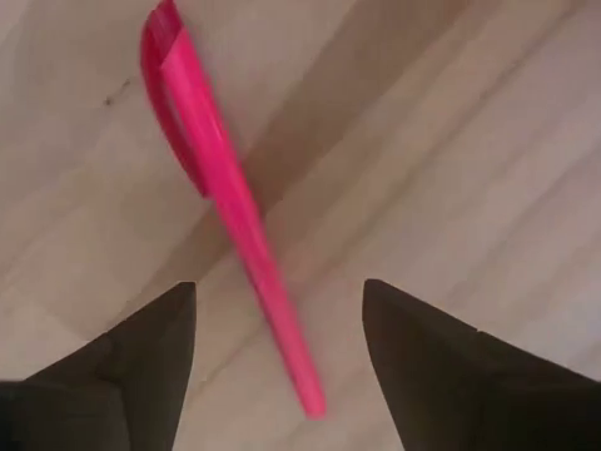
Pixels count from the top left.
Question: Distance, please: fingertips to the pink marker. I need it in cm. Leave out the unit.
Answer: 7

